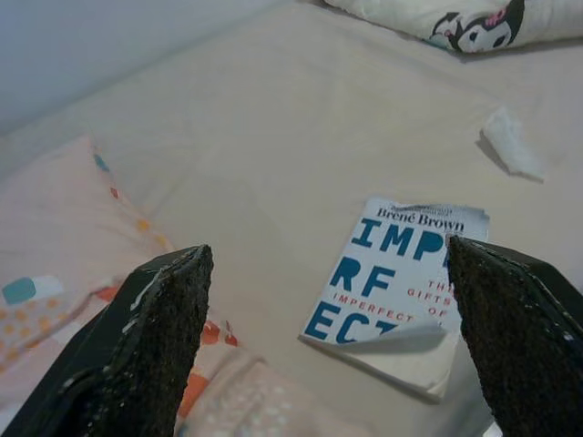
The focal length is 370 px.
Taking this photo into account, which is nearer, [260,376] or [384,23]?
[260,376]

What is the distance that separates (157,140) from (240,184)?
0.667 feet

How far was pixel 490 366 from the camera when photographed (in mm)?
82

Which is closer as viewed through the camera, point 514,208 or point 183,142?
point 514,208

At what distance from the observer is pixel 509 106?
517 millimetres

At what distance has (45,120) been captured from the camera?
746 mm

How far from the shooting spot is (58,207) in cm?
35.6

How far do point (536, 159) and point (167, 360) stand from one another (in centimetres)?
50.8

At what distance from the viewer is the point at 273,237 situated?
1.477ft

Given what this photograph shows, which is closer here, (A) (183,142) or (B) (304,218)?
(B) (304,218)

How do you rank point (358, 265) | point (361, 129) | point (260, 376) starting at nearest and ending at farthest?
1. point (260, 376)
2. point (358, 265)
3. point (361, 129)

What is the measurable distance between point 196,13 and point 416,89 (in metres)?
0.51

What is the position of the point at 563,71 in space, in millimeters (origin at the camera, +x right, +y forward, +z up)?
(397, 537, 214)

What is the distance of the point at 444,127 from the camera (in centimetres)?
51.6

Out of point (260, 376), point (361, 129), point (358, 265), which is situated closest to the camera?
point (260, 376)

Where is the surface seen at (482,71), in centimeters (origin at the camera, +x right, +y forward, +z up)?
(29.6, 57.2, 22.8)

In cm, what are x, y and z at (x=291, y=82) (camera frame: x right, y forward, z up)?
(-0.2, 65.4, 23.9)

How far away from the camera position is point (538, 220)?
1.330 ft

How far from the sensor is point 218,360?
9.90 inches

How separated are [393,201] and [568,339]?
39.2 centimetres

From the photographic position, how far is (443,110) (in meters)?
0.54

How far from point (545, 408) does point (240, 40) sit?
85.3cm

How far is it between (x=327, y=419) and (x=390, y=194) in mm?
286
